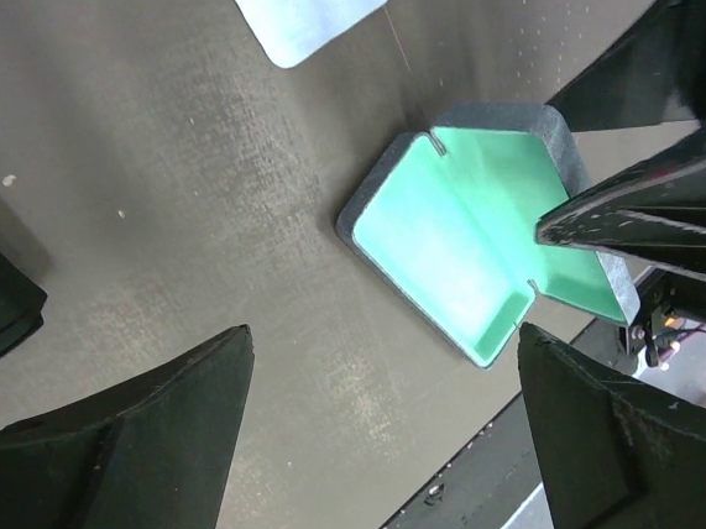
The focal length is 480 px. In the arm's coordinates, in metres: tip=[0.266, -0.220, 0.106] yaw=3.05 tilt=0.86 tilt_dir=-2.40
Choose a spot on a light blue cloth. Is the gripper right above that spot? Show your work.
Light blue cloth: pixel (294, 16)
Where the gripper would land: (259, 274)
Offset right in the picture ≈ 0.021 m
Offset up in the picture ≈ 0.108 m
Picture right, in the arm's axes = (cos(yaw), sin(yaw)) = (cos(3.05), sin(3.05)) = (-0.996, 0.091)
Picture up, in the arm's axes = (-sin(yaw), cos(yaw)) = (-0.091, -0.996)
Move = offset right × picture right + offset up × picture up = 0.021 × (-0.996, 0.091) + 0.108 × (-0.091, -0.996) = (-0.031, -0.106) m
Goal = tip + move = (0.266, -0.220) + (-0.031, -0.106) = (0.235, -0.326) m
Distance to move = √((-0.031)² + (-0.106)²) = 0.110 m
Lined up (within 0.02 m)? 0.110 ≥ 0.02, so no
